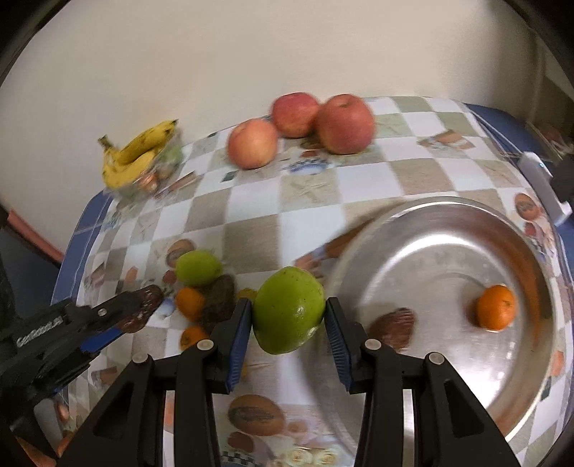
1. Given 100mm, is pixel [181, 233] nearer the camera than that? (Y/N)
N
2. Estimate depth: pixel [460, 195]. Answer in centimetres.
The depth is 17.1cm.
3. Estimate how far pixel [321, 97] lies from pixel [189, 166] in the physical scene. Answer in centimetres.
Around 26.8cm, point to point.
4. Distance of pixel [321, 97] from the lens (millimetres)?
It's about 321mm away.
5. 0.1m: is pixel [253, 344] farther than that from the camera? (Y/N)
Y
